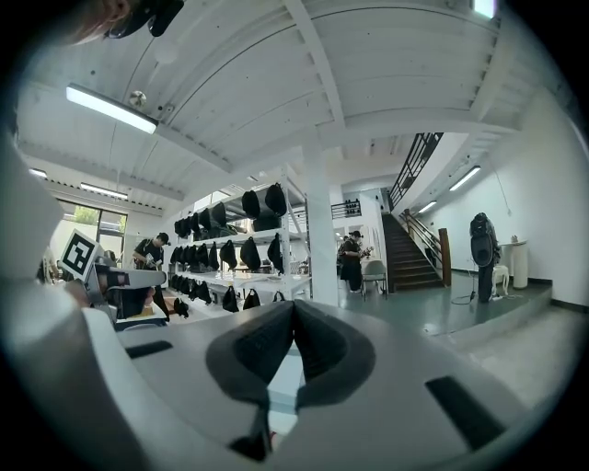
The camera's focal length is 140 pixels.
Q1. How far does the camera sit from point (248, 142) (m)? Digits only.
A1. 1.76

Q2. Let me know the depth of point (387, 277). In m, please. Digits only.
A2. 2.49

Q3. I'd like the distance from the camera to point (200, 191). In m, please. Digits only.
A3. 2.66

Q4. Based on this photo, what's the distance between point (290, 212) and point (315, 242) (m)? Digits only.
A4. 0.45

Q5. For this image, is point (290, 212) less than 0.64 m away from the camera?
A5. Nope

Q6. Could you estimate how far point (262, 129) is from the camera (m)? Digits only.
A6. 1.56

